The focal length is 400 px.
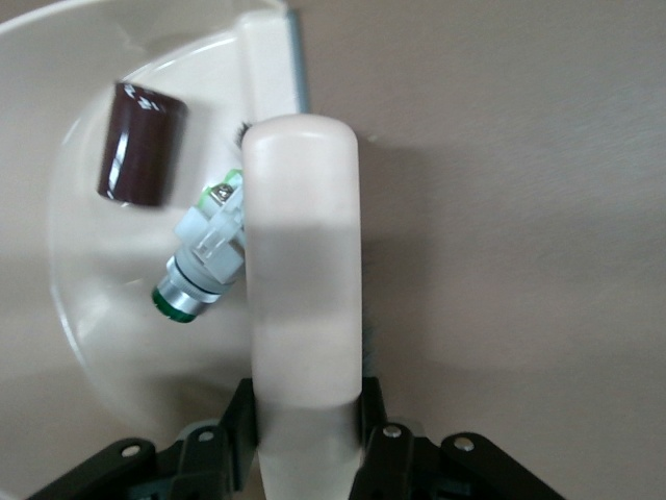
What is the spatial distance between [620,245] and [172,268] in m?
0.185

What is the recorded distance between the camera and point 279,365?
131 millimetres

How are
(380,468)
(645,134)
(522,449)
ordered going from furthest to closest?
(522,449) → (645,134) → (380,468)

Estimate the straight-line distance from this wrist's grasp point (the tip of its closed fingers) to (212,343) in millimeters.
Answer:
65

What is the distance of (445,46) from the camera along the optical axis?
0.167 metres

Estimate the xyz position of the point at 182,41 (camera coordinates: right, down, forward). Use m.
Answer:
(-0.073, -0.100, 0.190)

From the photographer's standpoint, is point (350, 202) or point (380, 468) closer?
point (380, 468)

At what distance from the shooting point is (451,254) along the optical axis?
172 millimetres

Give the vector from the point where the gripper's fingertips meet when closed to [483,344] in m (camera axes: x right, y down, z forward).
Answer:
(0.074, -0.020, 0.009)

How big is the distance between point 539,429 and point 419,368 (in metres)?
0.055

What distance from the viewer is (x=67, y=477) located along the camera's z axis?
0.097 metres

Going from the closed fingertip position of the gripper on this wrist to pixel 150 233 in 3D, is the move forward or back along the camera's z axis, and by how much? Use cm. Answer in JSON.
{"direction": "forward", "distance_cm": 4.0}

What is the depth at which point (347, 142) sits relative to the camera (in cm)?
12.8

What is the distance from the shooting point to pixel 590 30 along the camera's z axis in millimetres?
152

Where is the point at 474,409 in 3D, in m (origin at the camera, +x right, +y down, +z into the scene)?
(0.061, 0.070, 0.176)

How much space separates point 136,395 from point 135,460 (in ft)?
0.414

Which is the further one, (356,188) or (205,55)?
(205,55)

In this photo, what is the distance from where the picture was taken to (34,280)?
0.700 ft

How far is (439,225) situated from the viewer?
173 mm

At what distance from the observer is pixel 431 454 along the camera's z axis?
0.112 metres

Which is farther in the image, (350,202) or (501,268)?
(501,268)

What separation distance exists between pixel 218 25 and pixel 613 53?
0.546 ft

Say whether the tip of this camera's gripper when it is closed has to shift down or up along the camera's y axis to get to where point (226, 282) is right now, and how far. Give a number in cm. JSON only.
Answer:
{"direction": "up", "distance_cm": 4.6}

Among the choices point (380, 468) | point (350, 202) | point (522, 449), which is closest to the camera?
point (380, 468)

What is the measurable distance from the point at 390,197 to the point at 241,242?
0.067 metres

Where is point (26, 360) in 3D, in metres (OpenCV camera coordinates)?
(-0.165, 0.058, 0.213)

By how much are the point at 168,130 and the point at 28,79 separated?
6.9 centimetres
